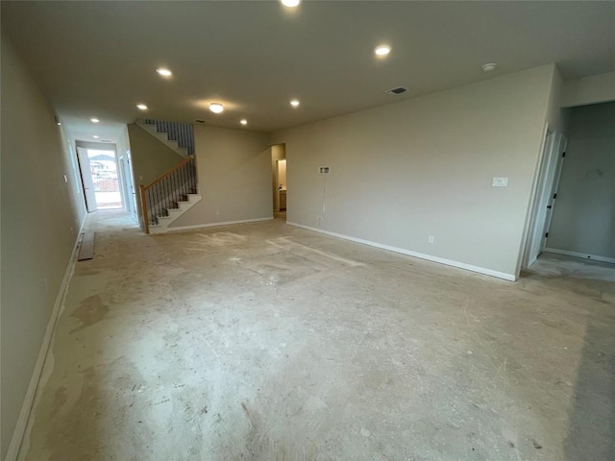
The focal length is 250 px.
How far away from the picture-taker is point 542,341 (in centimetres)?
226

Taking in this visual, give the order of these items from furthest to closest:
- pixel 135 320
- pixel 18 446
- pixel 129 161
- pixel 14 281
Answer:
pixel 129 161
pixel 135 320
pixel 14 281
pixel 18 446

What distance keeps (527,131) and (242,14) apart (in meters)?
3.63

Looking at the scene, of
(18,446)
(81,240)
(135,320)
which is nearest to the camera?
(18,446)

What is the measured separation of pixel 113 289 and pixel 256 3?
3.51 metres

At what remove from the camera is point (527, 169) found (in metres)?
3.31

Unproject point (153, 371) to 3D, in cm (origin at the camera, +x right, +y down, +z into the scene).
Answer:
(-115, 105, 188)

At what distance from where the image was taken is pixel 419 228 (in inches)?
180

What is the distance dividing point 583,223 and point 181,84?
24.0 ft

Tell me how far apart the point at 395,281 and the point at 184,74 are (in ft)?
13.3

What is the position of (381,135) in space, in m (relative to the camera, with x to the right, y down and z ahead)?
(1.45, -1.86, 4.95)

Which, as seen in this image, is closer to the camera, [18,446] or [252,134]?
[18,446]

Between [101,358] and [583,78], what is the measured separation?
6406 millimetres

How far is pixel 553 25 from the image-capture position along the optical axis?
7.46 feet

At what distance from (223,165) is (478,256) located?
6.45 meters

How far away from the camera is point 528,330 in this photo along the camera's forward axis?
2.41 m

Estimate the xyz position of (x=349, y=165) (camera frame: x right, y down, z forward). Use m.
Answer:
(0.94, -1.45, 5.64)

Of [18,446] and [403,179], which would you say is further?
[403,179]

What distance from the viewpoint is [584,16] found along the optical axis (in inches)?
84.0

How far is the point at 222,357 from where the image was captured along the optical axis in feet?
6.62

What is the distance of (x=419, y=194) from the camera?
4.50 meters

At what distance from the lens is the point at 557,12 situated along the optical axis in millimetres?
2098

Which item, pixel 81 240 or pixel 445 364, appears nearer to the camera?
pixel 445 364
